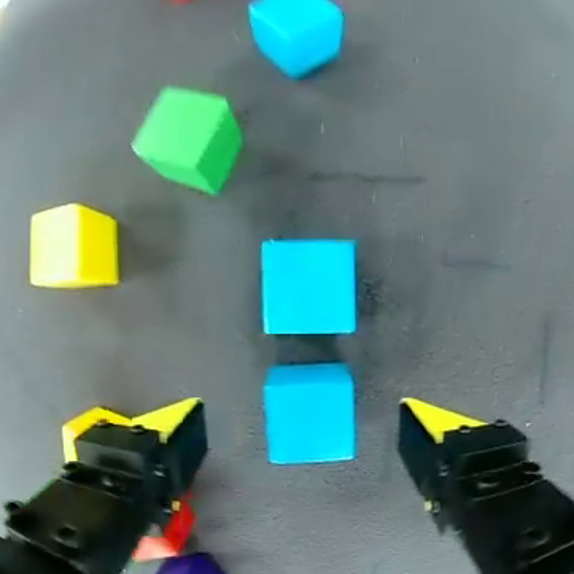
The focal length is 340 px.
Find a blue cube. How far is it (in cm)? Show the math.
Location: (307, 411)
Edges: (264, 413), (355, 413)
Size in pixels = 355 - 264 = 91 px
Physical size ~ 3.0 cm
Depth = focal length * physical size / size in pixels = 340 * 3.0 / 91 = 11.2 cm
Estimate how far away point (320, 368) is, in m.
0.127
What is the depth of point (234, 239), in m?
0.138
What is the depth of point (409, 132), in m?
0.139
